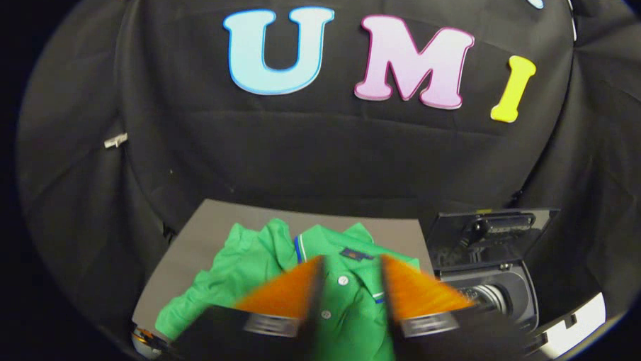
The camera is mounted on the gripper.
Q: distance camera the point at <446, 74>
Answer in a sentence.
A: It's about 57.7 cm away.
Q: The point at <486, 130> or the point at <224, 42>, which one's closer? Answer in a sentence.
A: The point at <224, 42> is in front.
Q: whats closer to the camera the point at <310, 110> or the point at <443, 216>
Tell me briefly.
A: the point at <443, 216>
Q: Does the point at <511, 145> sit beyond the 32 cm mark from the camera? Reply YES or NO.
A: YES
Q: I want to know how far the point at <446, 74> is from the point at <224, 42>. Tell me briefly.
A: roughly 71.3 cm
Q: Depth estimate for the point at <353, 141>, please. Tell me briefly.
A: Estimated at 75.1 cm.
